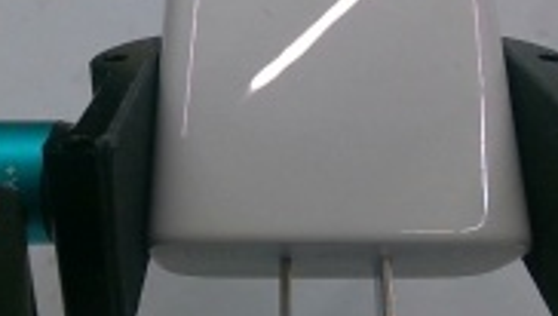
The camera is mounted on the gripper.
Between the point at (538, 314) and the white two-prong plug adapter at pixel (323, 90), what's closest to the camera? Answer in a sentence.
Between the point at (538, 314) and the white two-prong plug adapter at pixel (323, 90), the lens is nearest to the white two-prong plug adapter at pixel (323, 90).
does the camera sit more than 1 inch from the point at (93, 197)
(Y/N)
Y.
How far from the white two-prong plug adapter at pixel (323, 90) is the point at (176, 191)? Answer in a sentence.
Measured in 3D, the distance from the point at (176, 191) to the white two-prong plug adapter at pixel (323, 90) is 23 millimeters.
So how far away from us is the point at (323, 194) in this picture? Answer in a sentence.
Relative to the camera, the point at (323, 194) sits at a depth of 84 millimeters.
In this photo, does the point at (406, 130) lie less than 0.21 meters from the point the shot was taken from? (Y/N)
Y.
